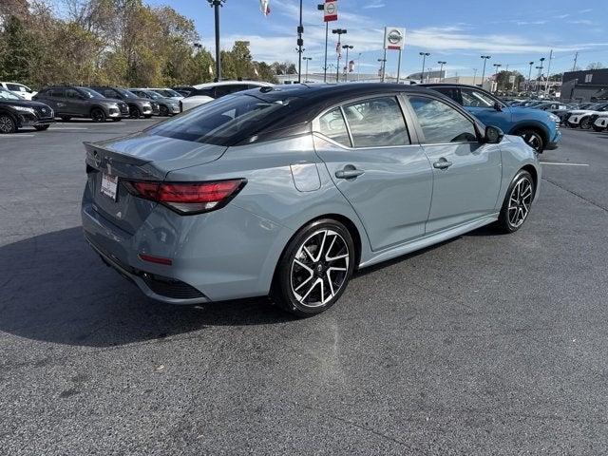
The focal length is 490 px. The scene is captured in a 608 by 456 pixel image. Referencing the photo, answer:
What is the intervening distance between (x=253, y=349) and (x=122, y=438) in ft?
3.28

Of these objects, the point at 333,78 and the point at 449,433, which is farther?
the point at 333,78

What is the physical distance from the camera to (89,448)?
2277 mm

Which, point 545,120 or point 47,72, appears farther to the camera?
point 47,72

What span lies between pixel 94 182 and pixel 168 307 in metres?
1.07

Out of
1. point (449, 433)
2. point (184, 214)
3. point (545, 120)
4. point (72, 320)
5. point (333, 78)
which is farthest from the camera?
point (333, 78)

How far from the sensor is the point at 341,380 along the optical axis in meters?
2.83

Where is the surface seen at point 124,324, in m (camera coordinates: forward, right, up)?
(3.41, -1.25, -0.68)

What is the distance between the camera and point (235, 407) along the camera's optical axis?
260 cm

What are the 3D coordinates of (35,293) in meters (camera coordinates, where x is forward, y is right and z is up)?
(3.84, -2.12, -0.51)

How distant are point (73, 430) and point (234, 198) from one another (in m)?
1.47

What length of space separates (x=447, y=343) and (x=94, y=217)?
261 cm

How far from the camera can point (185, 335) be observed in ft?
10.9

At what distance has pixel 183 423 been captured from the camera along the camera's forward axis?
247cm

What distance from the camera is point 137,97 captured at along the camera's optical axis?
27.2 metres

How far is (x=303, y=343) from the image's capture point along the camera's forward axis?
3.23 m

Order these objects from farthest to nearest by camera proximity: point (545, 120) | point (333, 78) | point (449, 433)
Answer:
point (333, 78)
point (545, 120)
point (449, 433)

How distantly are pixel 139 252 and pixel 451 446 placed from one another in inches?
80.3

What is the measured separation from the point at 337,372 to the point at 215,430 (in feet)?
2.70

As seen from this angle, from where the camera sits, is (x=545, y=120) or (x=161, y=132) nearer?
(x=161, y=132)

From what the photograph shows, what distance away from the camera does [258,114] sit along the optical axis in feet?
11.6

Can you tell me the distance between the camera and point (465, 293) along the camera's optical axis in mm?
4047

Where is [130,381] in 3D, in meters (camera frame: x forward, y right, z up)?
(2.80, -1.00, -0.88)
